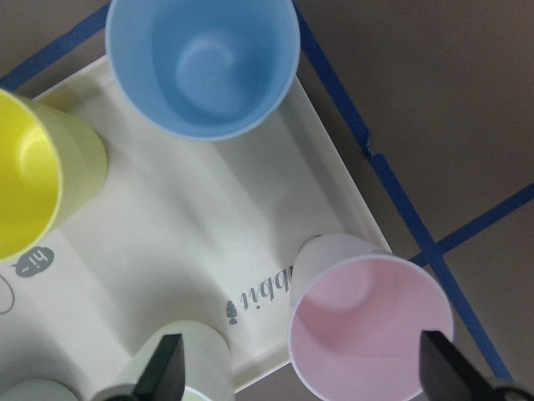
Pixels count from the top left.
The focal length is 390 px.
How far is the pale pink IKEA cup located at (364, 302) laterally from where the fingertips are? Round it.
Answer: Right 5cm
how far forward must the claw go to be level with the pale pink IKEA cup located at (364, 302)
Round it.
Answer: 10cm
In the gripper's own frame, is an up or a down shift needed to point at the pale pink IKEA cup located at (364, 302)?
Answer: Down
